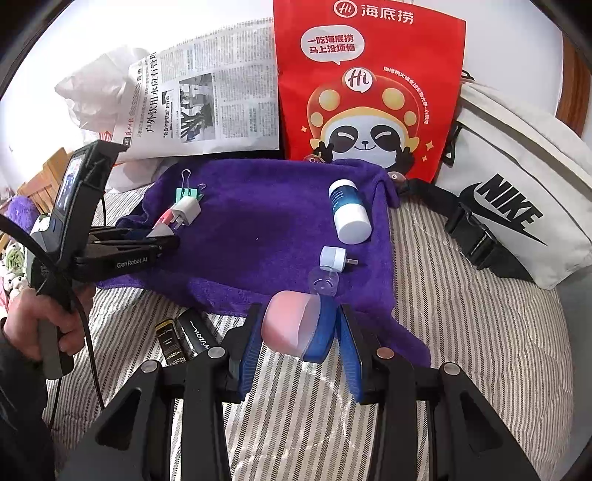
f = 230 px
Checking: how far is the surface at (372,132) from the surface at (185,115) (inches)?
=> Around 10.6 inches.
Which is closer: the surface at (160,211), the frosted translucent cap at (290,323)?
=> The frosted translucent cap at (290,323).
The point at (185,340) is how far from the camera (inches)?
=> Around 7.1 inches.
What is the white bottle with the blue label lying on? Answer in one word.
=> Cloth
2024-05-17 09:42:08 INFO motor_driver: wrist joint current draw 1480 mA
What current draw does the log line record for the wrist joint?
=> The log line records a wrist joint current draw of 1480 mA.
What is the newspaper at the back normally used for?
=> It is normally used for reading the news.
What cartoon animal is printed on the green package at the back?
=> The package is red, not green, and it shows a cartoon panda.
